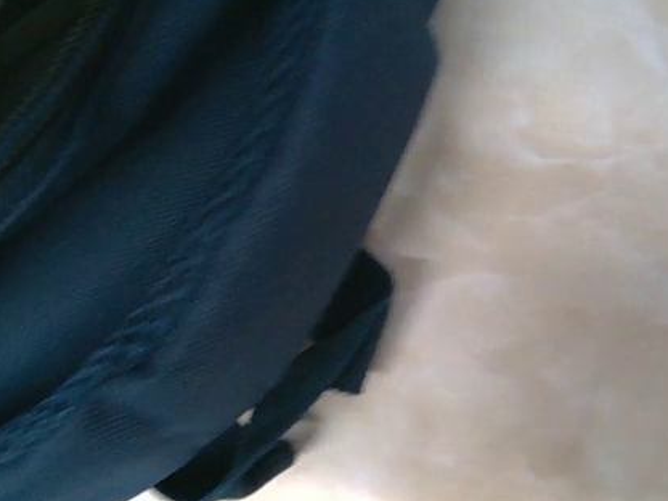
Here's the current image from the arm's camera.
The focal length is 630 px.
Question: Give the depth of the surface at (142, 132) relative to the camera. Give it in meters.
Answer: approximately 0.107 meters

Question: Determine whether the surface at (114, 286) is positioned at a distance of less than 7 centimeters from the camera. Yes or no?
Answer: no

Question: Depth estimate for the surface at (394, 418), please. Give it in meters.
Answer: approximately 0.144 meters

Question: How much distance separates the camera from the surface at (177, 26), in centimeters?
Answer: approximately 10.8 centimeters

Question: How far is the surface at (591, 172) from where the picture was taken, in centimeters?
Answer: approximately 14.0 centimeters

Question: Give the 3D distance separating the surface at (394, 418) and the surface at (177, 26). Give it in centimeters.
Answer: approximately 9.2 centimeters

